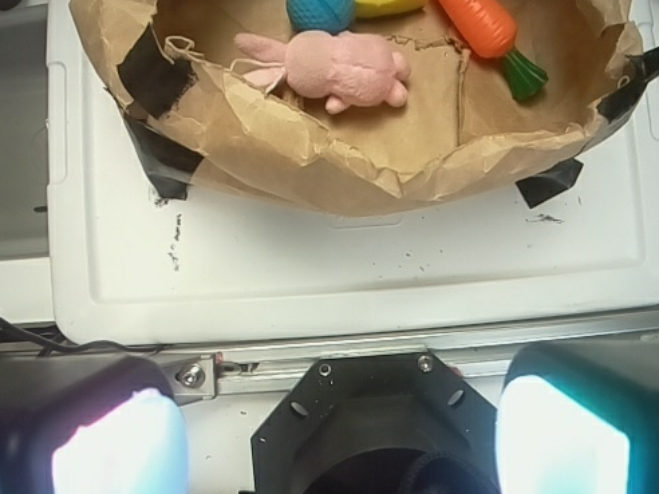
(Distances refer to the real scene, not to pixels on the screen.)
As the crow flies, pixel 227,110 to pixel 600,138 is 0.147 m.
As the crow flies, pixel 505,212 to pixel 486,71 is 0.093 m.
As the crow flies, pixel 654,321 to pixel 118,39 is 0.343 m.
The scene depth at pixel 6,44 is 0.305 m.
